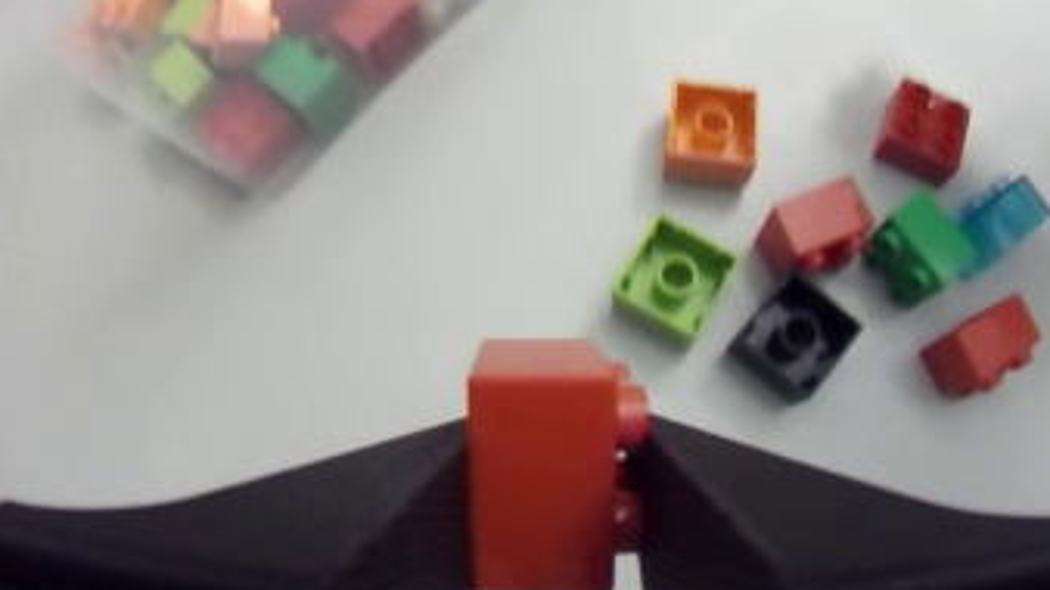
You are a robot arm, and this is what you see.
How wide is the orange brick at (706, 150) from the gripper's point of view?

32 mm.

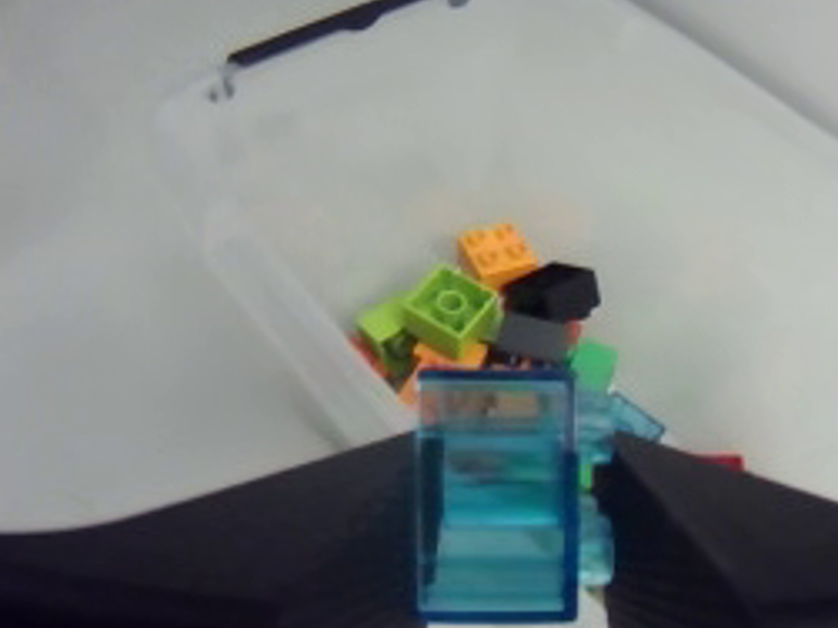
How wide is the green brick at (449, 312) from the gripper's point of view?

38 mm.

